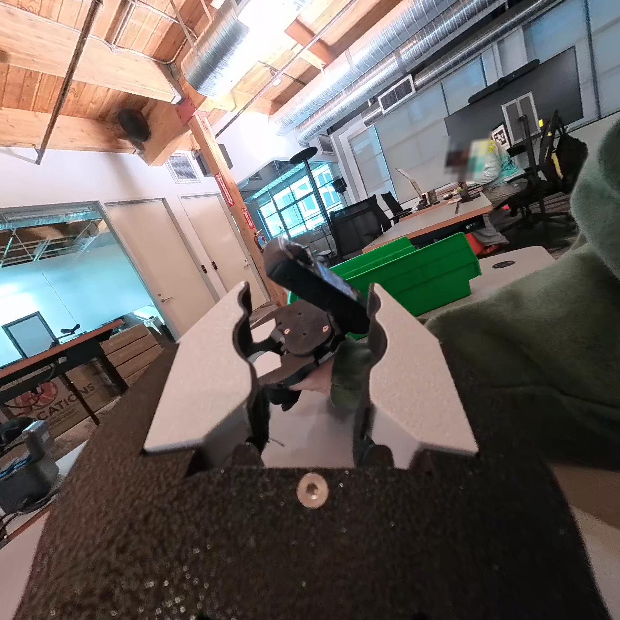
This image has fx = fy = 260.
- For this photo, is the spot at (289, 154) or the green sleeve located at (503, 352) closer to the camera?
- the green sleeve located at (503, 352)
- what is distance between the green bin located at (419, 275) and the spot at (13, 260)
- 4.28 m
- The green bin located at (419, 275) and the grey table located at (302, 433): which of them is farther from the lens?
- the green bin
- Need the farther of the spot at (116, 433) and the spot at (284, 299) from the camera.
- the spot at (284, 299)
